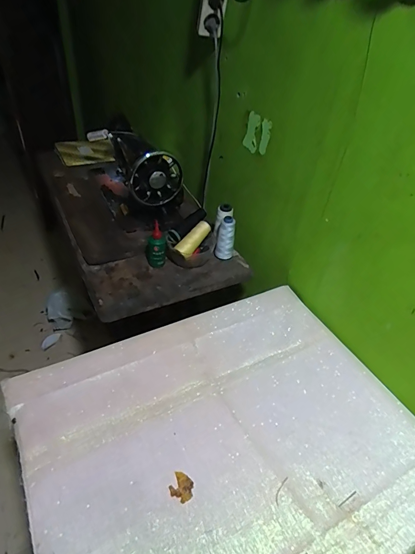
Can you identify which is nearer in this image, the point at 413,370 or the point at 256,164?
the point at 413,370

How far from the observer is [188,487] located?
0.515m

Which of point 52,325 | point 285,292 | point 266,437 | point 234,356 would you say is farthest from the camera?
point 52,325

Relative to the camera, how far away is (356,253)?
25.28 inches

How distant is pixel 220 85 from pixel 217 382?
64.9 cm

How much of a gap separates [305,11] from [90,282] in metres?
0.660

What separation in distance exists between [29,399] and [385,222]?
651 millimetres

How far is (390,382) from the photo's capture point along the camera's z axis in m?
0.652

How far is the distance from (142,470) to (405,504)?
0.387 m

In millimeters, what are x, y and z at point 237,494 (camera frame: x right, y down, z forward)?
(44, 313, 514)

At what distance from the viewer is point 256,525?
48.6 centimetres

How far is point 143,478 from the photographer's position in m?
0.525

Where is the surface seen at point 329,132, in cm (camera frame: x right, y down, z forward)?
(21.5, -25.5, 62.9)

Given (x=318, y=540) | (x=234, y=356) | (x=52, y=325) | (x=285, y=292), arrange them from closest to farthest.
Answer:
(x=318, y=540) < (x=234, y=356) < (x=285, y=292) < (x=52, y=325)

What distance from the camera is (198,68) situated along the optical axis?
98.2 cm

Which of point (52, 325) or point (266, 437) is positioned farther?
point (52, 325)

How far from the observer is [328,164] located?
648 millimetres

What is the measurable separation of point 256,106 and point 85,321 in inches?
45.64

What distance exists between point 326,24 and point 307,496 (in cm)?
72.6

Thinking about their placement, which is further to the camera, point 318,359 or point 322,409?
point 318,359

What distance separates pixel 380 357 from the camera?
2.183 feet

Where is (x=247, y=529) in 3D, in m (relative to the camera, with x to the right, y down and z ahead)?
(0.055, 0.340, 0.482)

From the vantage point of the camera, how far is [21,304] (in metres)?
1.698
